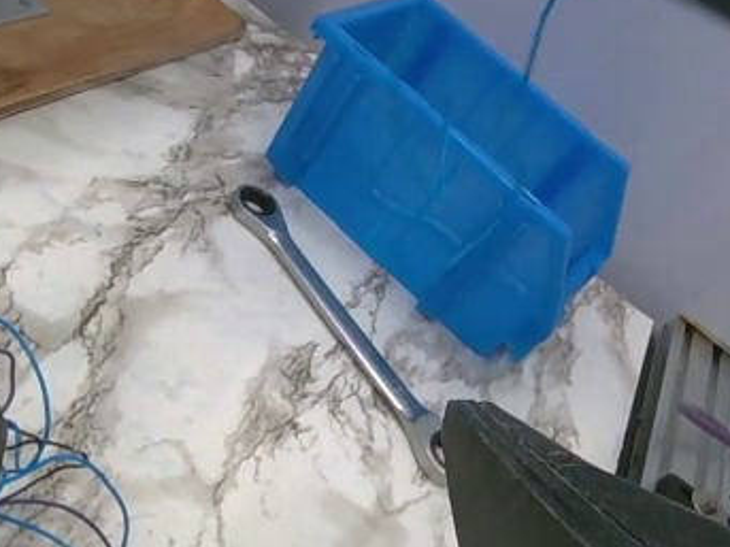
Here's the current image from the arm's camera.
- If the goal is clearance from the blue bin at x=443, y=164, is the correct sideways move for the gripper right or left?
(A) left
(B) right
- (A)
- Determine if the blue bin at x=443, y=164 sits right or left of the longer wrench at x=254, y=207 in the picture.
(A) left
(B) right
- (B)
- Does the gripper undershoot the longer wrench at x=254, y=207 with its fingertips when it advances 200 mm in its pointing direction?
(A) Yes
(B) No
- (A)
